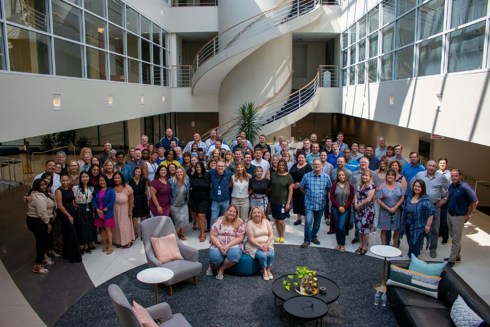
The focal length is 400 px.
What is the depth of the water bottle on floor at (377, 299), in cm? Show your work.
Edges: (377, 291), (376, 305)
True size ≈ 20.3 cm
Apparent size = sqrt((377 - 376)^2 + (305 - 291)^2) = 14 px
Depth = focal length * true size / apparent size = 400 * 20.3 / 14 = 580.0 cm
